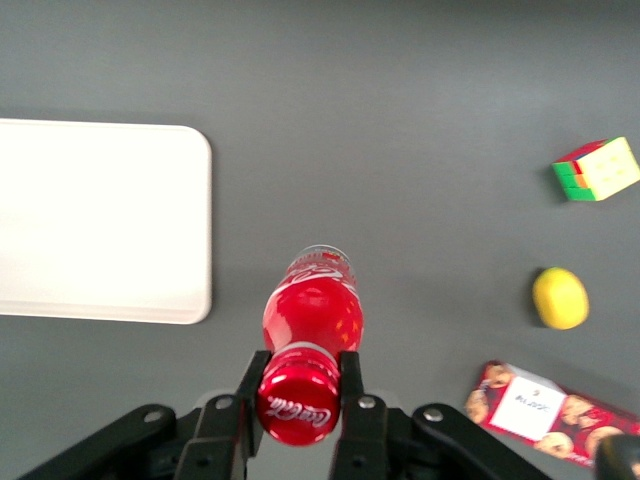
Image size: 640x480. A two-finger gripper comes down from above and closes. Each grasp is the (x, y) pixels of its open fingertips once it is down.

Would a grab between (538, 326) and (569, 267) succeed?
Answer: Yes

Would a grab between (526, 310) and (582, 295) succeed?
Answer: Yes

